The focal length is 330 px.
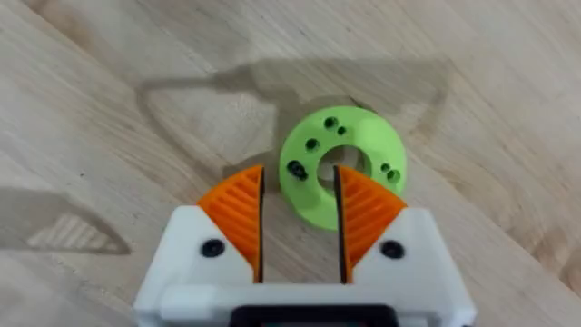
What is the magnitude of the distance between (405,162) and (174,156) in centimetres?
16.2

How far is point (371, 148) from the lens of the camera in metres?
0.22

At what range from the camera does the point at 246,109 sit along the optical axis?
0.767ft

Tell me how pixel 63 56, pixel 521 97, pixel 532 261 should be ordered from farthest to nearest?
pixel 532 261, pixel 521 97, pixel 63 56

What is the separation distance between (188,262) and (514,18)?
0.26m

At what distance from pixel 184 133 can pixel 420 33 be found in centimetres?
18.0

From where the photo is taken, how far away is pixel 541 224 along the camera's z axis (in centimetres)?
26.9

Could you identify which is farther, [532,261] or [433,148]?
[532,261]

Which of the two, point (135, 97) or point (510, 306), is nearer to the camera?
point (135, 97)

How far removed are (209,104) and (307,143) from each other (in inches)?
2.89

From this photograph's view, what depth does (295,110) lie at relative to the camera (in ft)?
0.78

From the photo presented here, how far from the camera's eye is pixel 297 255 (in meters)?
0.26

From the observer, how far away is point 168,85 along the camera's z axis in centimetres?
22.7

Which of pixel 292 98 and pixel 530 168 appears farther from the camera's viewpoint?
pixel 530 168

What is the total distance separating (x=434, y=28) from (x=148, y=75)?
200mm

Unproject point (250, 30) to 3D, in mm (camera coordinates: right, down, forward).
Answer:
(-30, -87, 224)

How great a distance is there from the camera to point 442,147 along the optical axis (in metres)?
0.25

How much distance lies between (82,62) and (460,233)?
0.998 feet

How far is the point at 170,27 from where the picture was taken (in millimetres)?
220

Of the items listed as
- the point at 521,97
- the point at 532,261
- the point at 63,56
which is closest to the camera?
the point at 63,56

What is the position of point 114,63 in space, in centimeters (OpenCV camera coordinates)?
(-12.0, -6.4, 22.2)

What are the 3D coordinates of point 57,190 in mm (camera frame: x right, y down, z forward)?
(-168, 23, 235)

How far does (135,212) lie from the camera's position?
0.24 metres
